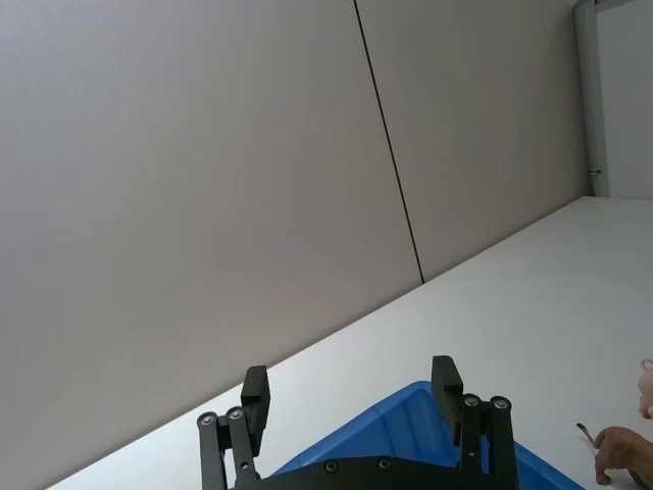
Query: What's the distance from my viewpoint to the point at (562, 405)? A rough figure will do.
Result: Estimated at 36 cm.
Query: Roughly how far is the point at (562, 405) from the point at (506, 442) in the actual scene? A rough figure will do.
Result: roughly 28 cm
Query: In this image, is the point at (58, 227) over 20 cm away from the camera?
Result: yes
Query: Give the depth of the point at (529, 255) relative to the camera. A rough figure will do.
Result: I'd say 64 cm.
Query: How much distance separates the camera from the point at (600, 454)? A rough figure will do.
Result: I'd say 28 cm.
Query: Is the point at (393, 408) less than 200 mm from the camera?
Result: no
